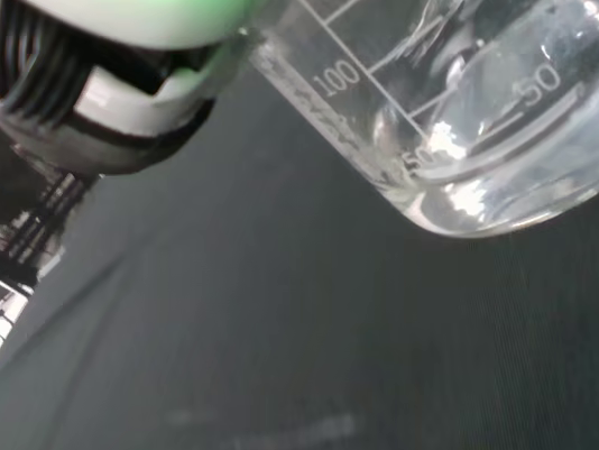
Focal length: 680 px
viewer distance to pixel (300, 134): 37.4 cm
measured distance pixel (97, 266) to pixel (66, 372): 14.7 cm
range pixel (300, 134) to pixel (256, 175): 3.6 cm
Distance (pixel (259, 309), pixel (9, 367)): 38.1 cm
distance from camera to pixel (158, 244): 45.6 cm
